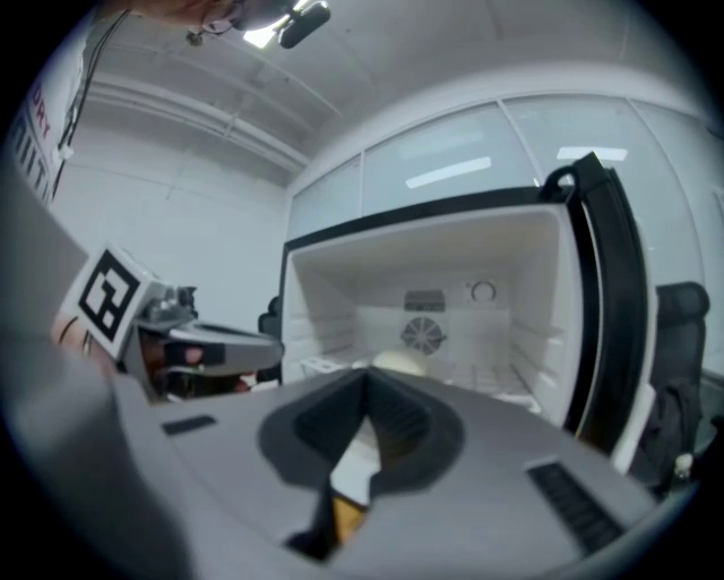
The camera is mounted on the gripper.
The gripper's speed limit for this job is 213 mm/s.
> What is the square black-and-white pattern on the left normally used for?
Visual tracking by a camera
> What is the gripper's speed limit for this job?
The gripper's speed limit is 213 mm/s.
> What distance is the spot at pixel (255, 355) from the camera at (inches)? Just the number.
5.2
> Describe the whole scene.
A wide fisheye view shows a grey gripper in front of a white-lined compartment with a round vent on its back wall. Another gripper-like device with a black-and-white square marker is on the left, and part of a person is visible at the top left. The room has white walls, frosted glass panels and ceiling lights.
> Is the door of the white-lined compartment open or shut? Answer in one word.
Open
